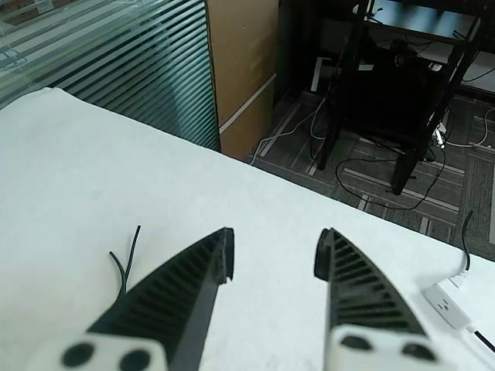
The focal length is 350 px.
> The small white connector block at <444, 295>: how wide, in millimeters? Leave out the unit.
33
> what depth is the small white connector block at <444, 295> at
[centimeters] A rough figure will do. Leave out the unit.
37
